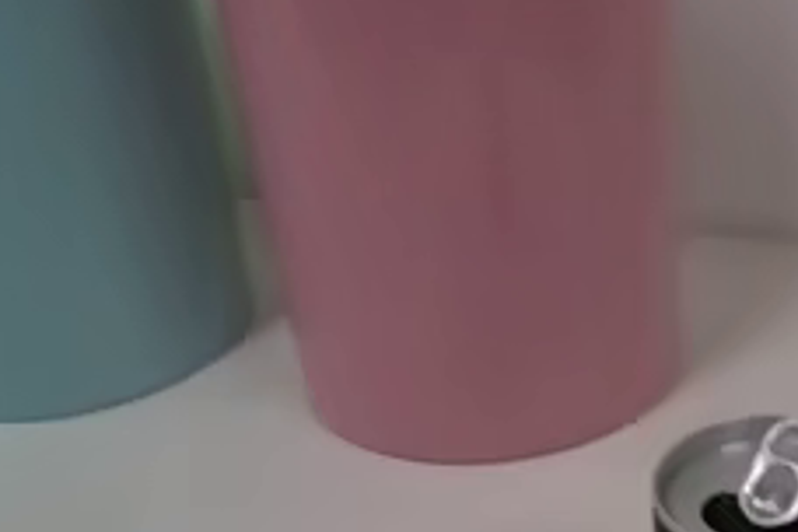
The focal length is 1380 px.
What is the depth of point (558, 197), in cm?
43.7
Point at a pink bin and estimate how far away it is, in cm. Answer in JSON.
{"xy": [449, 22], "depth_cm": 39.8}
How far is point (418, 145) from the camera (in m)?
0.42
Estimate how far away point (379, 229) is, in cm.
43.7
